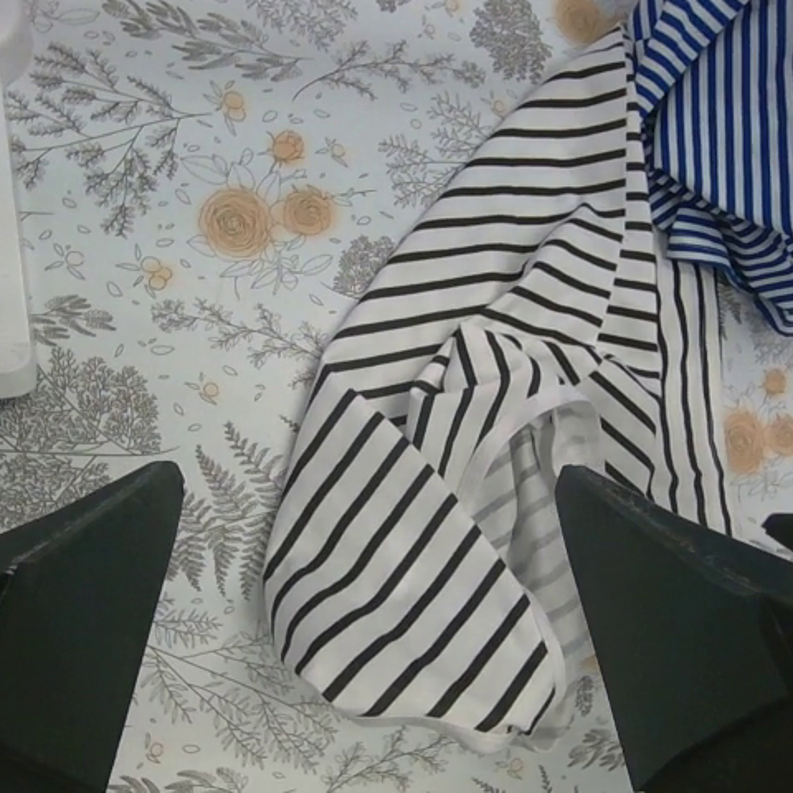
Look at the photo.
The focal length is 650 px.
| jaw tip to the broad-striped garment at (777, 103) distance | 398 mm |
| left or right the black-and-white striped garment at (524, 342) | right |
| the black-and-white striped garment at (524, 342) distance along gripper axis | 185 mm |
